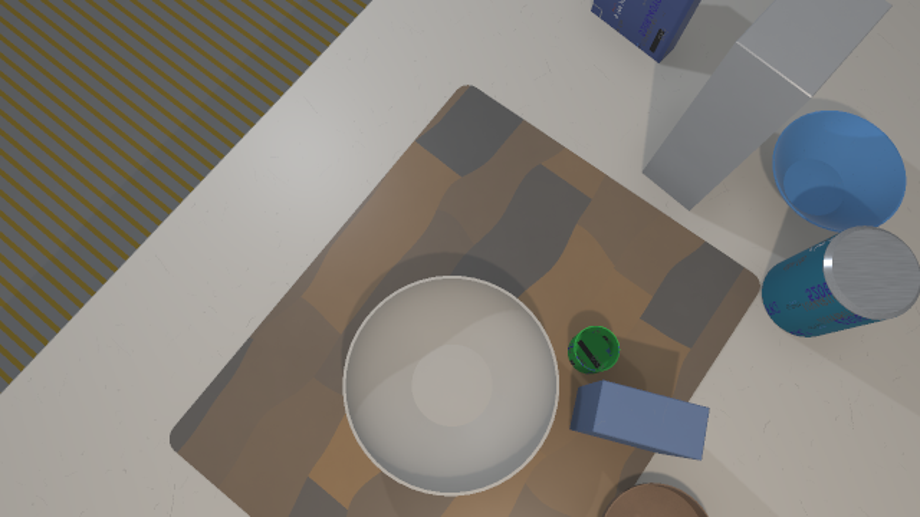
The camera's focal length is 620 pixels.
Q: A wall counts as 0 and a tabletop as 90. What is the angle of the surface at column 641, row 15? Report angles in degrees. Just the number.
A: 0
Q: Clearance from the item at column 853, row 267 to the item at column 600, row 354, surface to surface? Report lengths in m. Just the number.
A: 0.149
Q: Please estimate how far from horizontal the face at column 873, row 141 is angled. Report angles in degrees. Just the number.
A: 59
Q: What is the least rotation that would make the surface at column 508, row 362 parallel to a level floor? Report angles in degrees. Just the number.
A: 33
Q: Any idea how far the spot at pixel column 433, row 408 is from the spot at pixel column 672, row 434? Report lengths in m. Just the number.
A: 0.203
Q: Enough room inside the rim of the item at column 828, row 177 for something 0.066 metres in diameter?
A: yes
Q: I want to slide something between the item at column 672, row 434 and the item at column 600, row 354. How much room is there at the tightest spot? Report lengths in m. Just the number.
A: 0.013
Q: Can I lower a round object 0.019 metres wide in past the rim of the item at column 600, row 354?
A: yes
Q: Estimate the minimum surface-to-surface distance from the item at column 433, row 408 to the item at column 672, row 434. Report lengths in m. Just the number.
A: 0.022
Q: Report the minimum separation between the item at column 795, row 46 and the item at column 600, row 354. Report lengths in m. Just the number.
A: 0.152
